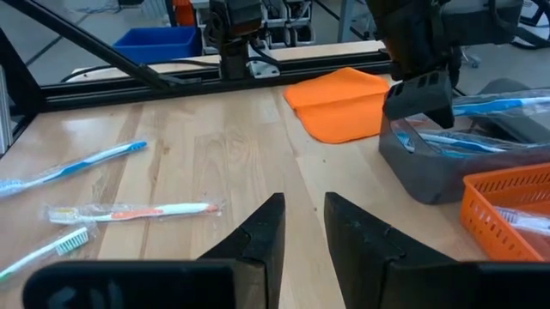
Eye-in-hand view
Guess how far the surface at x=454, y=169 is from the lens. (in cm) 27.8 cm.
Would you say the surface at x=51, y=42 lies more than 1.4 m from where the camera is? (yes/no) Yes.
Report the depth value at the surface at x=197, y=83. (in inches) 20.3 in.
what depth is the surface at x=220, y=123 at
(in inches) 18.0 in.
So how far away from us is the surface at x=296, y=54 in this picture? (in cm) 63.9 cm.
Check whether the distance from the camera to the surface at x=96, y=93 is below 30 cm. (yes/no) No.
